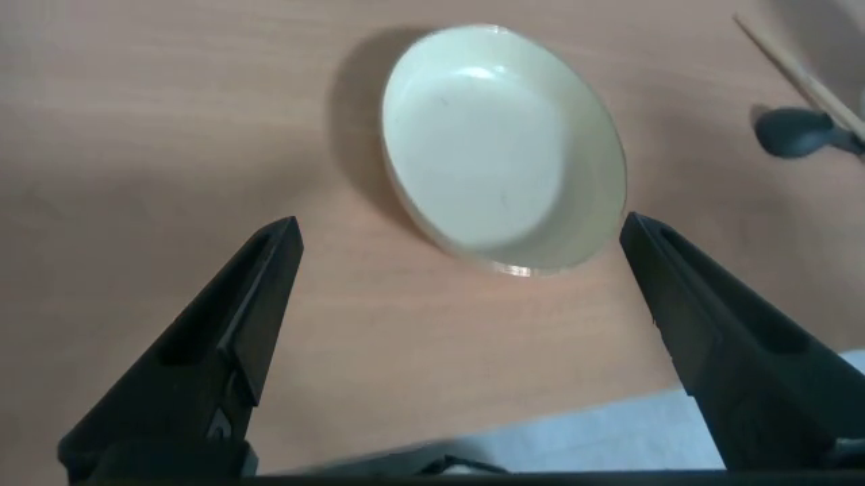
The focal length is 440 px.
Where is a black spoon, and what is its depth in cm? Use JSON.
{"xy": [798, 131], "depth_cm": 33.2}
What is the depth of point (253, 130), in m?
0.206
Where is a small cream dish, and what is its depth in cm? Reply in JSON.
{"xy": [503, 142], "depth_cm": 25.2}
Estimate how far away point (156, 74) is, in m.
0.197
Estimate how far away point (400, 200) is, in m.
0.209
